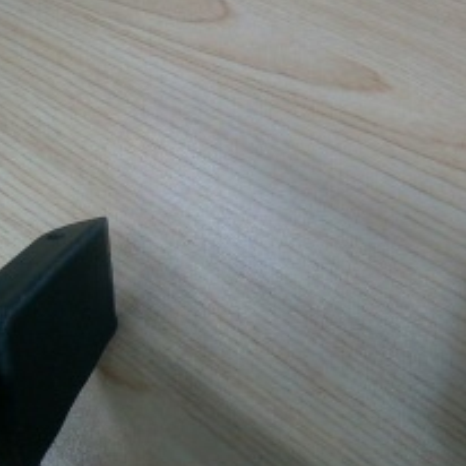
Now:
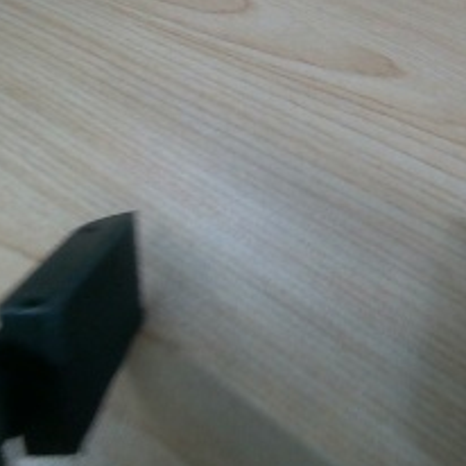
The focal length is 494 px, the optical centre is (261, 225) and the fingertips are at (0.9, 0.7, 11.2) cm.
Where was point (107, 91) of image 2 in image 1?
[77, 108]
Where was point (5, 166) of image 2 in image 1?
out of view
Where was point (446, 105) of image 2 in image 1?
[434, 122]
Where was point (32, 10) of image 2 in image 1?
[0, 18]
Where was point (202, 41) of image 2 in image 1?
[178, 53]
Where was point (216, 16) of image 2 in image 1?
[193, 26]
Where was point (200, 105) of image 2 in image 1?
[174, 122]
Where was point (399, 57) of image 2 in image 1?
[384, 70]
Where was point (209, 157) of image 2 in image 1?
[182, 179]
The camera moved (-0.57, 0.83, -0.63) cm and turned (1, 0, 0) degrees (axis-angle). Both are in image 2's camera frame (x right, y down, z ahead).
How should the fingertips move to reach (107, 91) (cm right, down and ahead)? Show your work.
Match in image 1: (77, 108)
Lens distortion: small
Without the rotation = (77, 108) rotated by (-1, 0, 0) degrees = (78, 117)
Disparity in x = 78 - 107 = -29 px
Pixels from centre = 78 - 261 = -183 px
Depth = (focal length * move right - pixels from centre * move ahead) / disparity = (494 * (-0.57) - (-183) * (-0.63)) / (-29) = (-281.58 - 115.29) / (-29) = -396.87 / (-29) = 13.7 cm
Right of the camera = (x - centre x) * depth / focal length = (107 - 261) * 13.7 / 494 = -4.3 cm
Down from the camera = (y - centre y) * depth / focal length = (91 - 225) * 13.7 / 494 = -3.7 cm
Offset = (right, down, depth) - fingertips = (-4.3, -3.7, 13.7) - (0.9, 0.7, 11.2) = (-5.2, -4.4, 2.5) cm
Is that point where the fingertips would close? no
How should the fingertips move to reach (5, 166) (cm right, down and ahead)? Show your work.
Match in image 1: out of view, so can't triangulate
Depth by eye ~ 12.2 cm
Right of the camera = (x - centre x) * depth / focal length = (5 - 261) * 12.2 / 494 = -6.3 cm
Down from the camera = (y - centre y) * depth / focal length = (166 - 225) * 12.2 / 494 = -1.5 cm
Offset = (right, down, depth) - fingertips = (-6.3, -1.5, 12.2) - (0.9, 0.7, 11.2) = (-7.2, -2.2, 1.0) cm
Is that point where the fingertips would close? no
